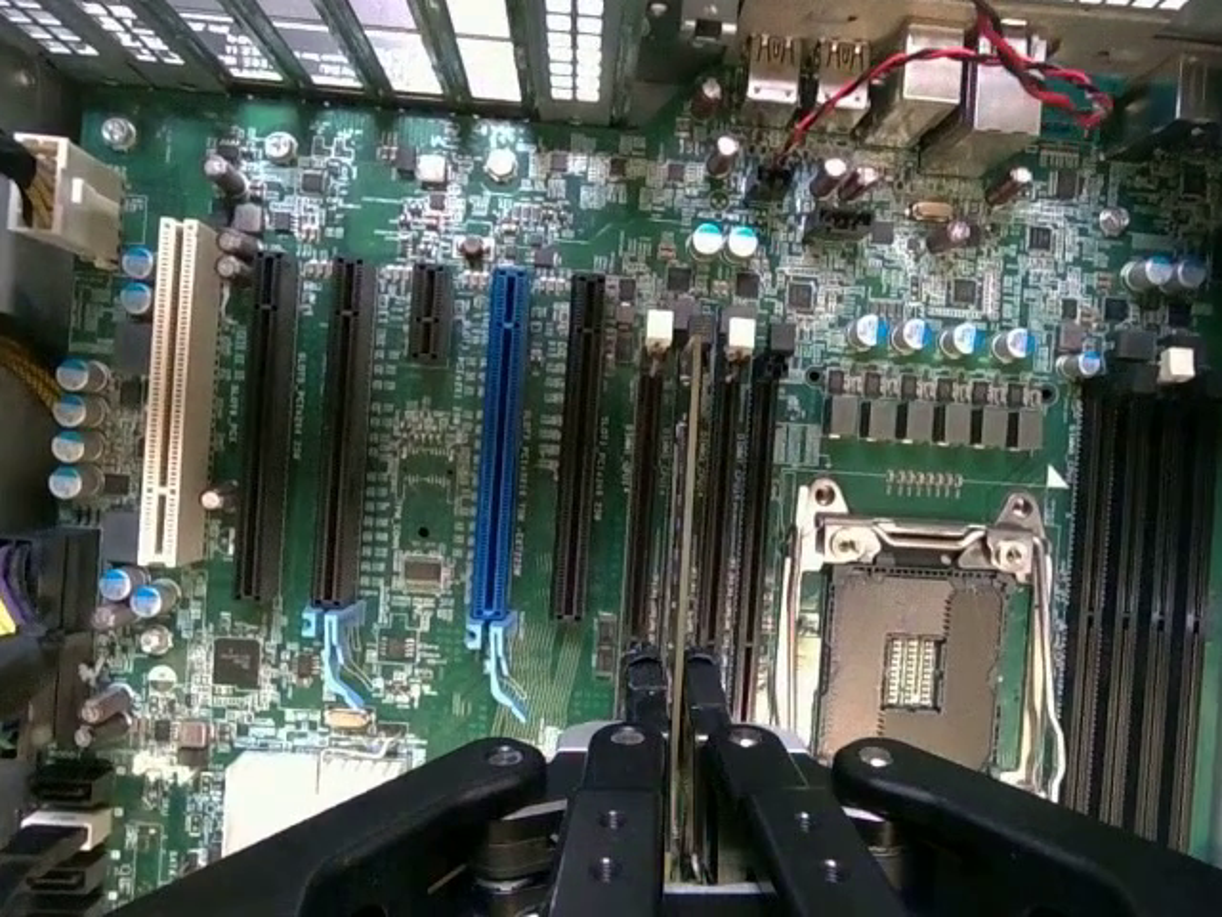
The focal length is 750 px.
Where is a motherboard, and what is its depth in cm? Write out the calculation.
Pixel: (531, 405)
Endpoints: (65, 497), (1075, 510)
Span in pixels = sqrt((1075 - 65)^2 + (510 - 497)^2) = 1010 px
True span: about 26.7 cm
Distance = focal length * true span / span in pixels = 750 * 26.7 / 1010 = 19.8 cm
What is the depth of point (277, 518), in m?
0.195
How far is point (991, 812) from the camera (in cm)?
8.9
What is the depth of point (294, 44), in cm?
17.3
